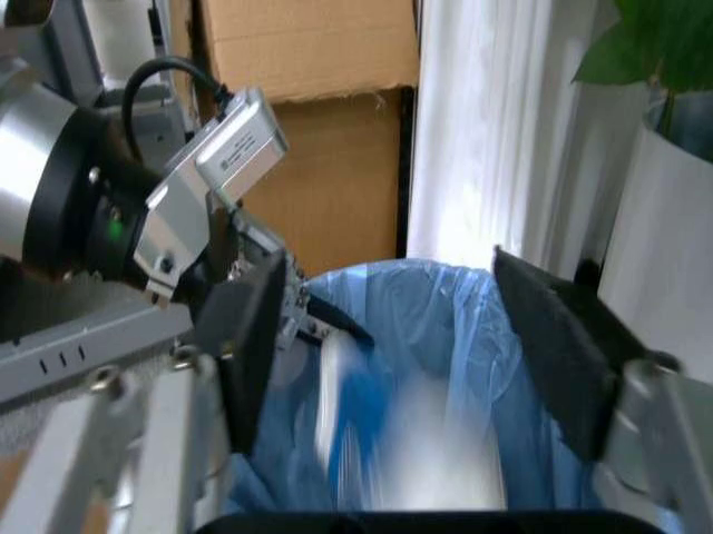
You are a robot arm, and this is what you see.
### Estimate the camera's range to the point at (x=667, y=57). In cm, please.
26.7

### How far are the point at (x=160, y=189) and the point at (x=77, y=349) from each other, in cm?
68.4

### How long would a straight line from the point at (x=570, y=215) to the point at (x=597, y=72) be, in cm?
41.2

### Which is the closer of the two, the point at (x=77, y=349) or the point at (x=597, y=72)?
point at (x=597, y=72)

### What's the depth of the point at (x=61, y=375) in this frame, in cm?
66.5

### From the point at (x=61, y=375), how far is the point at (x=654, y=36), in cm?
91.5

